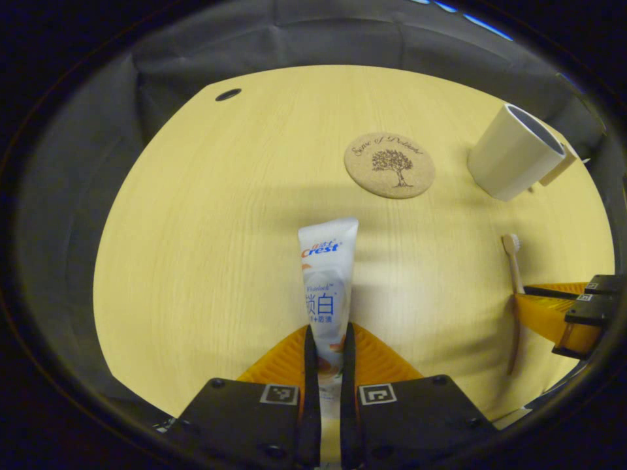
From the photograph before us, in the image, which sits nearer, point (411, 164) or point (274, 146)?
point (411, 164)

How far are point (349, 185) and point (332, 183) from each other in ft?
0.058

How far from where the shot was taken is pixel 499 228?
0.512ft

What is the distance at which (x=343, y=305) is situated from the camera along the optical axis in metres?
0.114

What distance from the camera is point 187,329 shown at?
16.9 cm

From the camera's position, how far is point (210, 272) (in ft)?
0.606

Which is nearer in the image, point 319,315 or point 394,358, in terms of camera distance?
point 394,358

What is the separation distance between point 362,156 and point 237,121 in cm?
20.5

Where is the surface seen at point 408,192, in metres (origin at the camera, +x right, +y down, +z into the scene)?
(0.092, -0.047, 0.182)

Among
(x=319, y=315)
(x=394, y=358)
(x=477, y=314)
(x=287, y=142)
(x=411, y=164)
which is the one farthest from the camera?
(x=287, y=142)

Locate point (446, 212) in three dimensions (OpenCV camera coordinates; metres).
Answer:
(0.131, -0.026, 0.173)

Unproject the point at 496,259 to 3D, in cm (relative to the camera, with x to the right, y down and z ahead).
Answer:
(18.4, 2.8, 14.8)

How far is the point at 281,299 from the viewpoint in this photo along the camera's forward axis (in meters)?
0.169

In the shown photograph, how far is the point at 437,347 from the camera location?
0.134m

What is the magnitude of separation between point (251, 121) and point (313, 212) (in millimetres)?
199

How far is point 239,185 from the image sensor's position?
0.696 feet

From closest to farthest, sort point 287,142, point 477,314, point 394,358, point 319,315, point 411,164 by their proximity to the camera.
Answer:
point 394,358 → point 319,315 → point 477,314 → point 411,164 → point 287,142

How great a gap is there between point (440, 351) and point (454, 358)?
2.2 cm

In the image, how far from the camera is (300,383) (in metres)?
0.073

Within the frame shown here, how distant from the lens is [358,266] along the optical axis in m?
0.170

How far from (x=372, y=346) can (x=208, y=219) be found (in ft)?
0.668

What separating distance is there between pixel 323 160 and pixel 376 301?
16.7 cm

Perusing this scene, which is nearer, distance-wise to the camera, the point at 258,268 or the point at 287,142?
the point at 258,268
